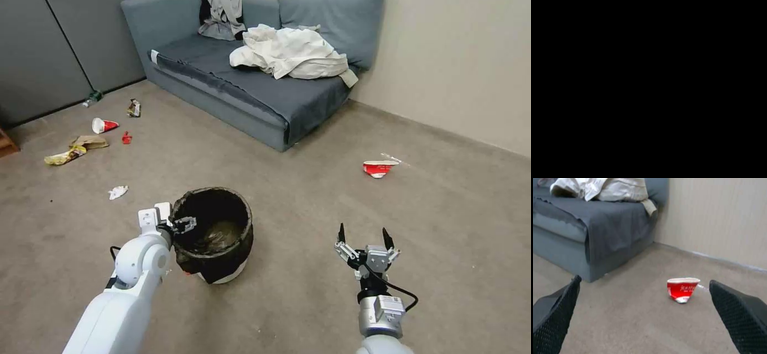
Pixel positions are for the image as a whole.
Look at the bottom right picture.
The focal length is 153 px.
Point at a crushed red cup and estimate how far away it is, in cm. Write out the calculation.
Location: (682, 289)
Endpoints: (667, 290), (693, 290)
Size in pixels = 693 − 667 = 26 px
Real size ≈ 13.1 cm
Depth = focal length × real size / size in pixels = 153 × 13.1 / 26 = 77.1 cm
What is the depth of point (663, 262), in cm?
107.5
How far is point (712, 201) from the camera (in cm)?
105.2
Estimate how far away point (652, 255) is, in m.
1.168
